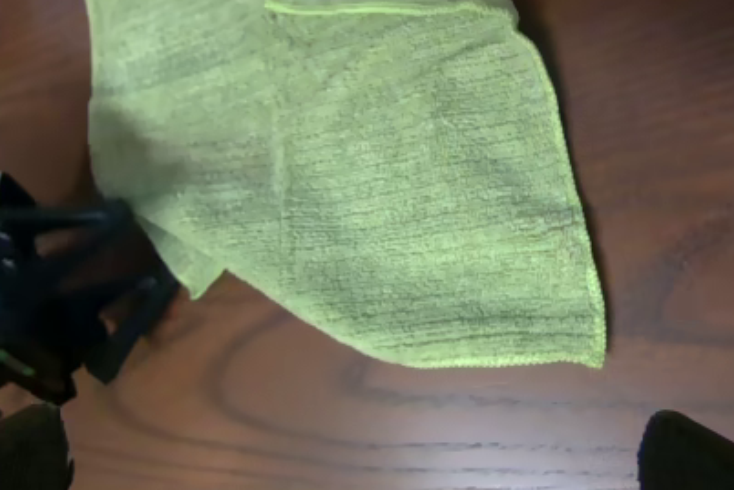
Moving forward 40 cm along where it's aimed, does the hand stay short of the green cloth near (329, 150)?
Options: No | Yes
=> No
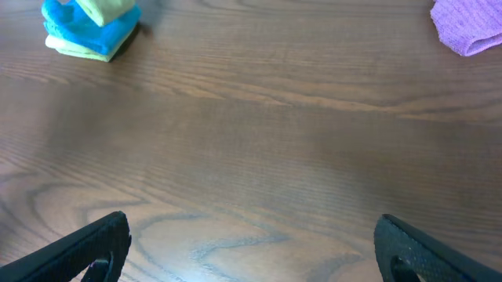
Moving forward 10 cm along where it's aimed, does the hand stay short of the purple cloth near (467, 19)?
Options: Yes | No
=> Yes
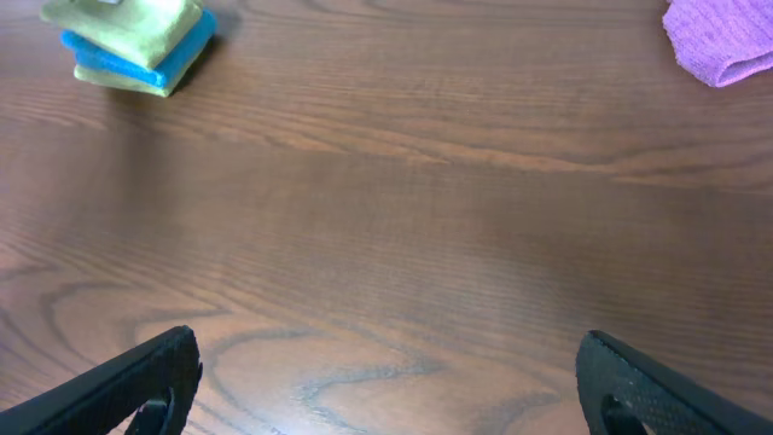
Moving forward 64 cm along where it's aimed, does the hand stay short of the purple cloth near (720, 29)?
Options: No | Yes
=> No
